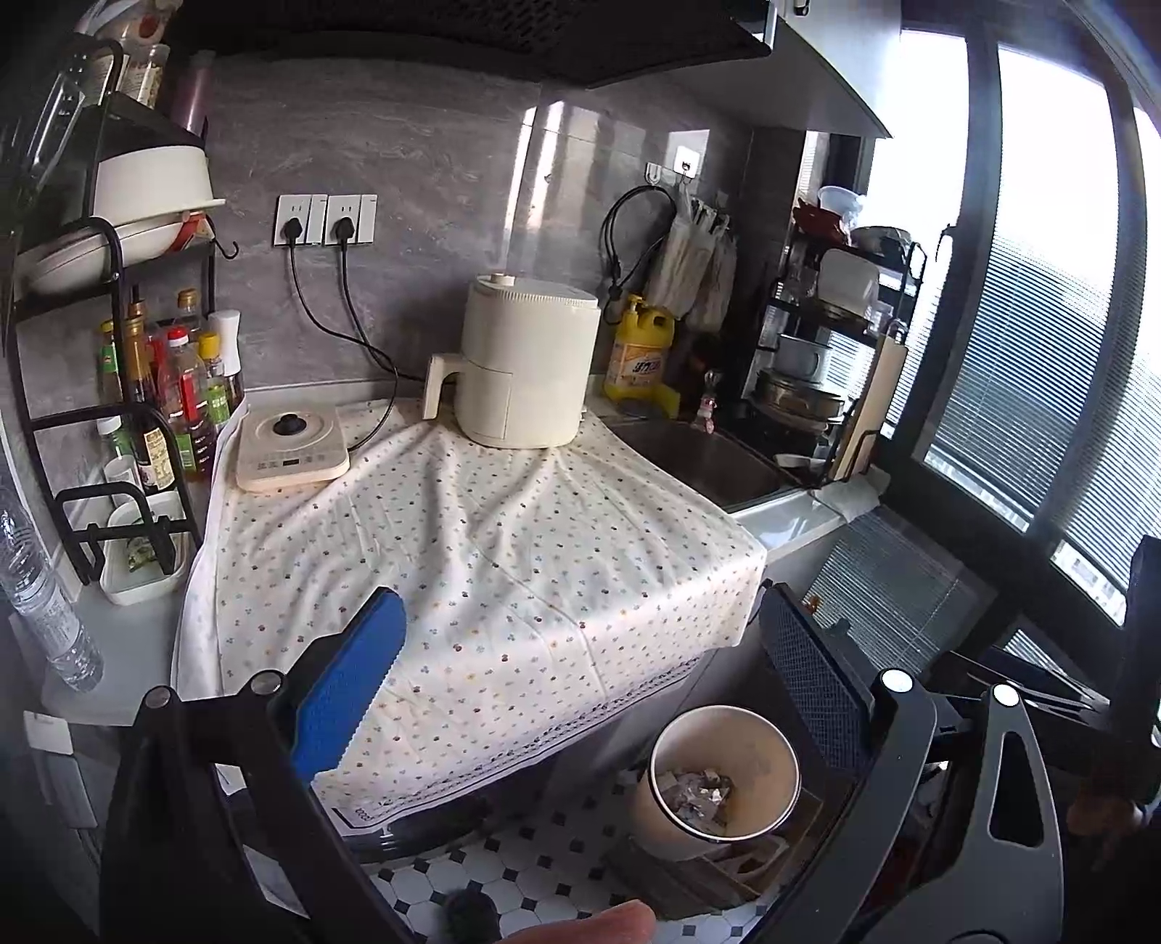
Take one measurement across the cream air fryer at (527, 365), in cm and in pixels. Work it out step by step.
True size ≈ 21.1 cm
Opposite edges: (459, 353), (587, 377)
Apparent size = √((587 − 459)² + (377 − 353)²) = 130 px
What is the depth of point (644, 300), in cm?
94.0
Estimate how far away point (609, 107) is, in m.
0.70
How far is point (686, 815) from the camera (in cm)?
59.4
